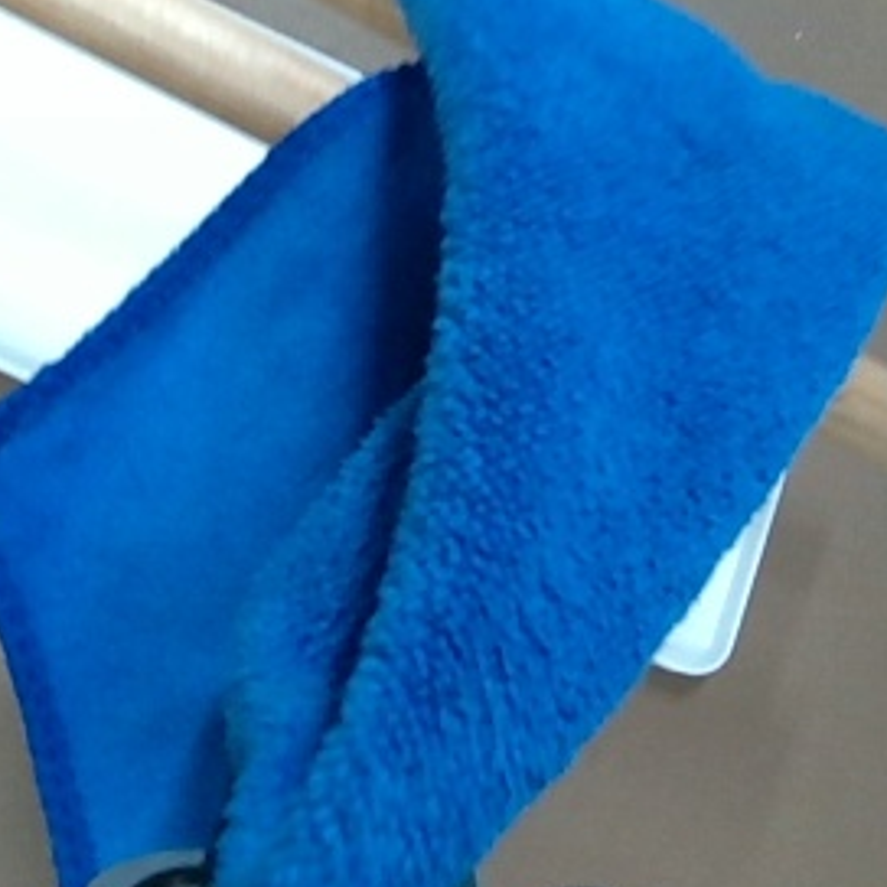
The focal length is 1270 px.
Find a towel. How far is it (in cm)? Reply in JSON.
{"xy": [344, 533], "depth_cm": 13.6}
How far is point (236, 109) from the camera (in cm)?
18.1
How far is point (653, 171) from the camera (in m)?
0.148
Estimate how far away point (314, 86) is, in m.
0.180
